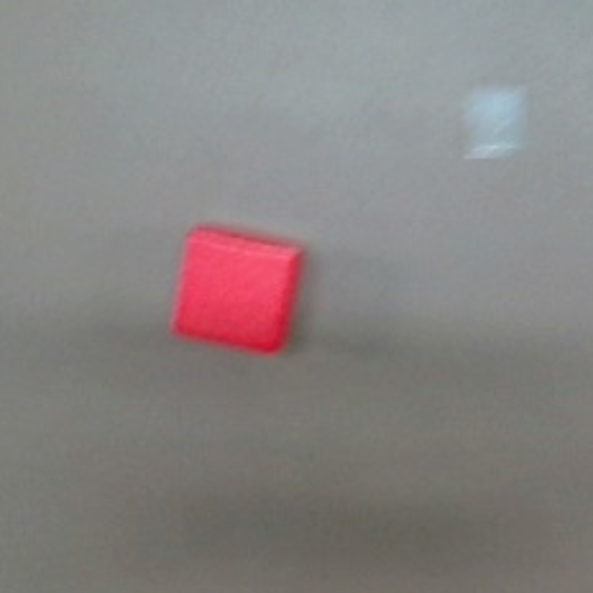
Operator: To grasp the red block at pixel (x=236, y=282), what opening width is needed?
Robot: 5.2 centimeters
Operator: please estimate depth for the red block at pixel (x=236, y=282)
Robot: 44.5 centimeters
